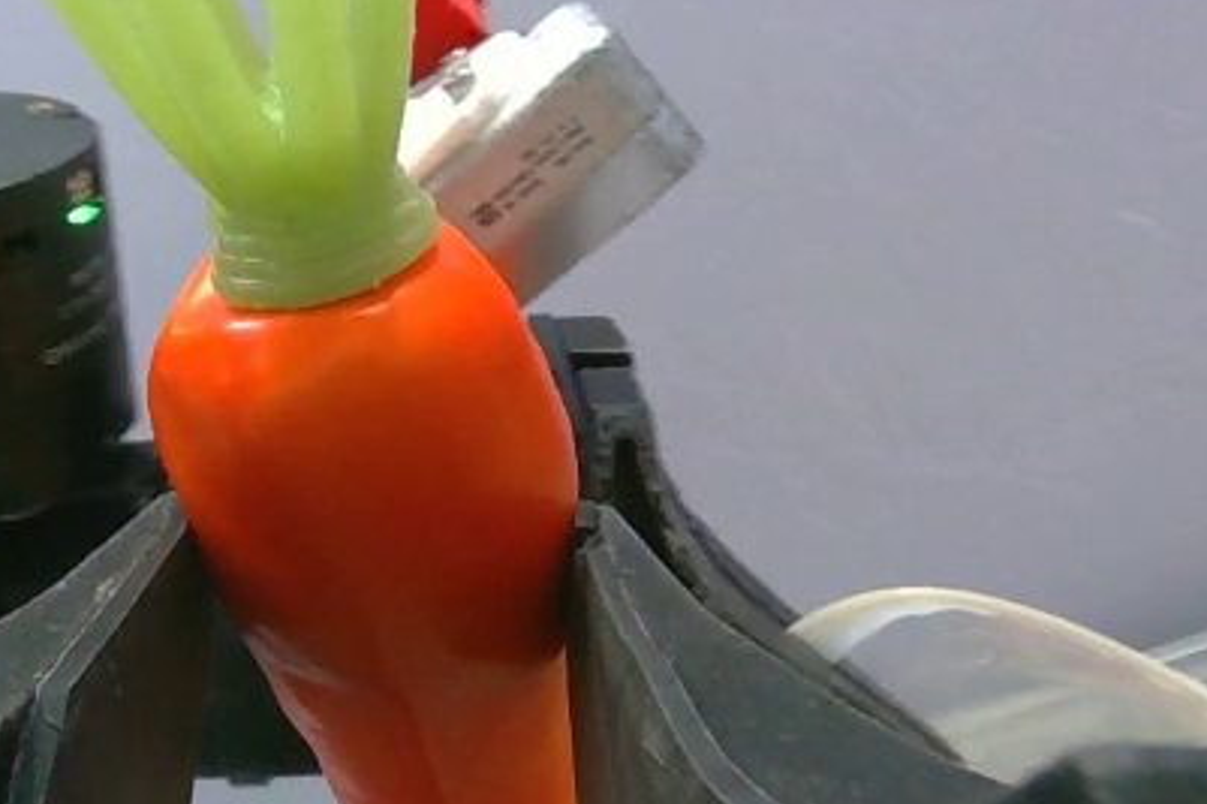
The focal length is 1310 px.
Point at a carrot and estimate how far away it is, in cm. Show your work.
Pixel: (359, 423)
Edges: (160, 454), (524, 319)
Size in pixels = sqrt((524 - 160)^2 + (454 - 319)^2) = 388 px
Physical size ≈ 3.9 cm
Distance = focal length * physical size / size in pixels = 1310 * 3.9 / 388 = 13.2 cm
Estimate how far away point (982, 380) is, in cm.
54.7
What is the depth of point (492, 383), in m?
0.127
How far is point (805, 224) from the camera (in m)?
0.527
